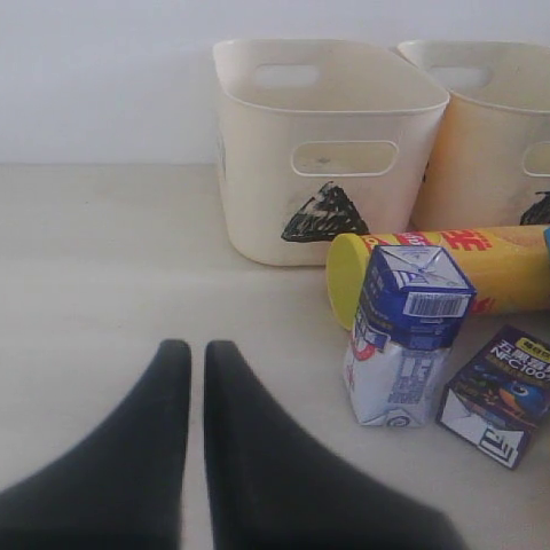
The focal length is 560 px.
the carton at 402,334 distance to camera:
30.9 cm
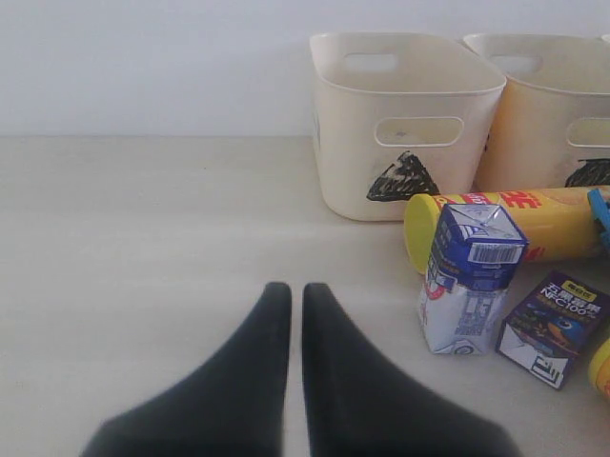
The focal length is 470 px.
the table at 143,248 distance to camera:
46.3 cm
